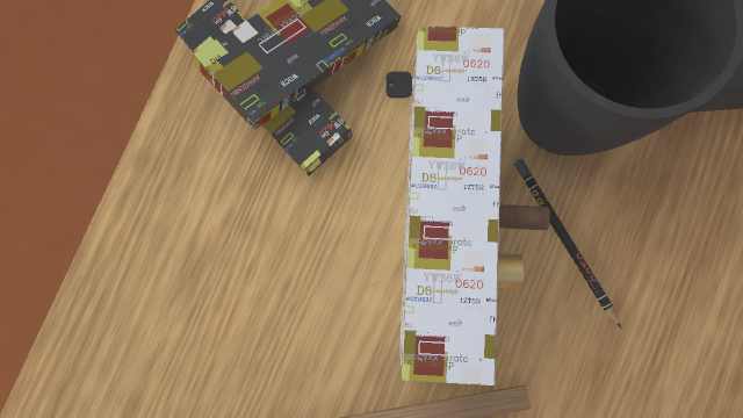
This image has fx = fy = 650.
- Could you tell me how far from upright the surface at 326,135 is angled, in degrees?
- 90°
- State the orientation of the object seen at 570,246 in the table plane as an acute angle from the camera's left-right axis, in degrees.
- 60°
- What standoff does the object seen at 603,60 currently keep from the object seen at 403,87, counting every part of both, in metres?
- 0.06 metres
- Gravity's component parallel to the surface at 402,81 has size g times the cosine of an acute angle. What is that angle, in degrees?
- 90°
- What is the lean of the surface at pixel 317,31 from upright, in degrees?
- 72°
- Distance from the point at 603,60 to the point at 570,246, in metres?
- 0.13 metres
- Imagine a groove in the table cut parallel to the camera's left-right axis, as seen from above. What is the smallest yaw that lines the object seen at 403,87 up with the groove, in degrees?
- 0°
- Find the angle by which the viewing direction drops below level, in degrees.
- 82°
